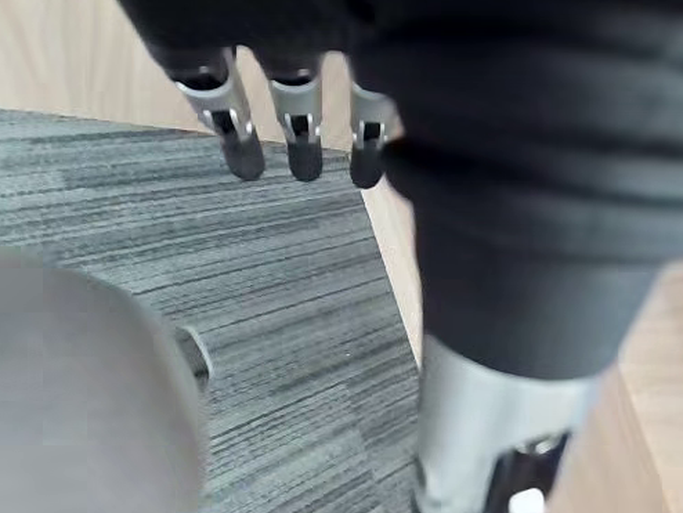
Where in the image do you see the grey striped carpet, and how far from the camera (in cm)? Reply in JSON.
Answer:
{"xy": [256, 286], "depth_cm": 50.9}

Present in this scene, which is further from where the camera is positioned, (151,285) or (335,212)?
(335,212)

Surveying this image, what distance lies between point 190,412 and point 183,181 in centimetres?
45.8

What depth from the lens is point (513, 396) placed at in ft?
0.177

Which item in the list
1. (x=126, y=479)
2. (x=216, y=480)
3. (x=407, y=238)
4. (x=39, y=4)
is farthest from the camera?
(x=407, y=238)

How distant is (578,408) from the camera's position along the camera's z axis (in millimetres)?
59

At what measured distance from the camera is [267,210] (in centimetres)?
53.7

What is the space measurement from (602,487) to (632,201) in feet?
2.300

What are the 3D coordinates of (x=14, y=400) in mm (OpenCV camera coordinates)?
(-49, 22, 65)

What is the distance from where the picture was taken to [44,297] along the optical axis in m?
0.075

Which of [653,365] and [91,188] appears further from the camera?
[653,365]

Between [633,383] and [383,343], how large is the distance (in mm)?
403

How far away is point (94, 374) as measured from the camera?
0.074 meters

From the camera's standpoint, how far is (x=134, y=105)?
0.398m

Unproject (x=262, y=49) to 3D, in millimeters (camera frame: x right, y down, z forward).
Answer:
(-12, -31, 64)

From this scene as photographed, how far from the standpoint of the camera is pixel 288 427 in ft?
1.590

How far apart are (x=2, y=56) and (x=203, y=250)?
0.244 metres

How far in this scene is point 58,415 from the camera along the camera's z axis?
0.068 meters
